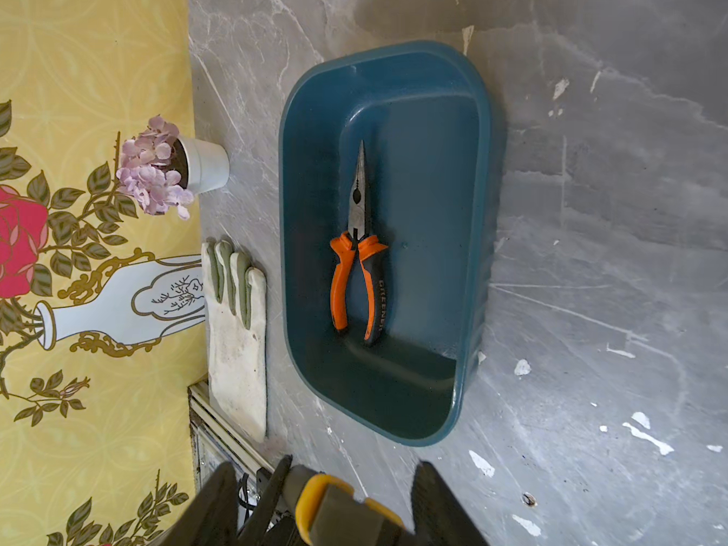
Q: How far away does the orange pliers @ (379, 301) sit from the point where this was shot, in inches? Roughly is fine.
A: 12 in
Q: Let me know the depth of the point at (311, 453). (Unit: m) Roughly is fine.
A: 0.44 m
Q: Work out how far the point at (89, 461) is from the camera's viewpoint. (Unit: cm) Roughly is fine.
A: 52 cm
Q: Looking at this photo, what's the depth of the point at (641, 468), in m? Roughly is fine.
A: 0.24 m
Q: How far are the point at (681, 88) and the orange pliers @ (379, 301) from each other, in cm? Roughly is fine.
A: 21 cm
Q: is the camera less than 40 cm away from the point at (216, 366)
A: no
